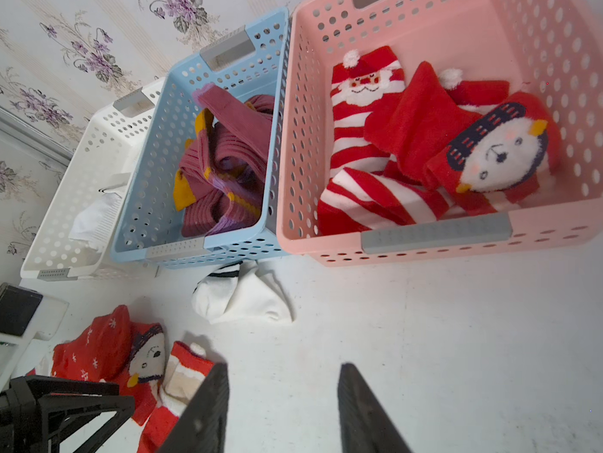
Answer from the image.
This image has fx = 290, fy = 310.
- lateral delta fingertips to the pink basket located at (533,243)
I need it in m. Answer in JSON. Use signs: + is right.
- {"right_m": 0.173}
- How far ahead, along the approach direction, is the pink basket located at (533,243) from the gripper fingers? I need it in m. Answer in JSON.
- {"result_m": 0.108}
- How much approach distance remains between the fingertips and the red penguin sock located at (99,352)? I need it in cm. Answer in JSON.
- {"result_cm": 17.3}
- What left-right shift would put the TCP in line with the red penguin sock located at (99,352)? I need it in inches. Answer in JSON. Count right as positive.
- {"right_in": -8.4}
